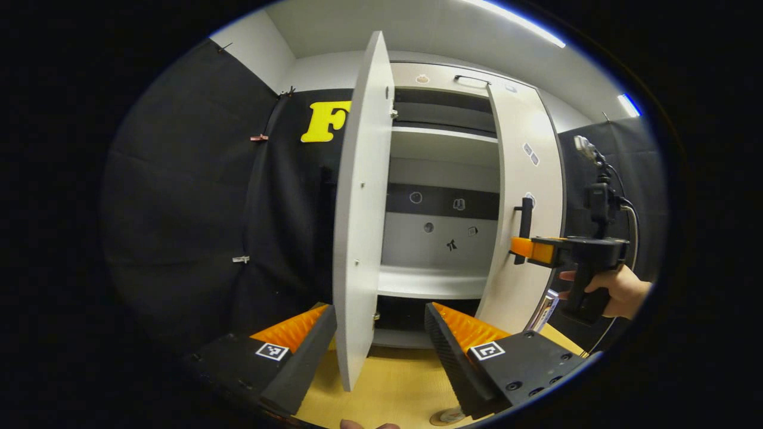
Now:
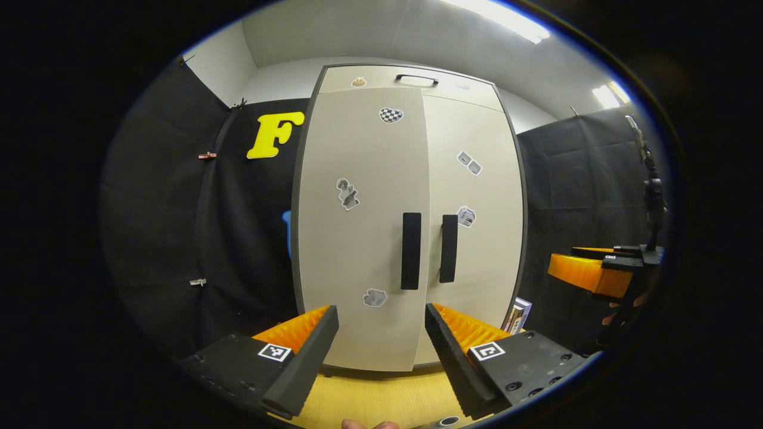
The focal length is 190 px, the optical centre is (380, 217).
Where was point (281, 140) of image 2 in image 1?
[335, 127]
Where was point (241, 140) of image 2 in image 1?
[293, 124]
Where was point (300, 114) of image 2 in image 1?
[350, 103]
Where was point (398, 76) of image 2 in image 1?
[456, 76]
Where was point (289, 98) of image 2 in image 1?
[337, 87]
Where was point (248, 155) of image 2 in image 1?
[302, 138]
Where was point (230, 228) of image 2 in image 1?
[280, 208]
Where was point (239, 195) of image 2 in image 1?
[292, 177]
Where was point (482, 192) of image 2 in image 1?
[531, 184]
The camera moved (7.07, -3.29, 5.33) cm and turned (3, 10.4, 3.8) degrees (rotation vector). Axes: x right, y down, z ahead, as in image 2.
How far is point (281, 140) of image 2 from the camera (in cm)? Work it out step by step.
Same point in image 1: (335, 127)
Lens distortion: too large to triangulate
Depth ≈ 81.4 cm
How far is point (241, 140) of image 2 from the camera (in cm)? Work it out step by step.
Same point in image 1: (293, 124)
Lens distortion: too large to triangulate
Depth ≈ 74.1 cm
